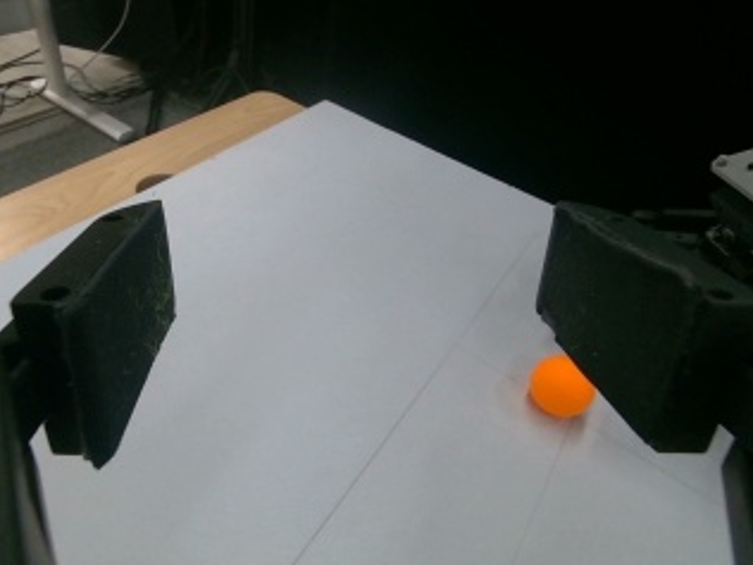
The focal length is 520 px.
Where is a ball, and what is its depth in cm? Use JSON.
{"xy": [561, 387], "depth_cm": 32.9}
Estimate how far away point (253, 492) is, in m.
0.285
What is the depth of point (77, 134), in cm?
180.3
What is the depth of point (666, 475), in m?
0.328
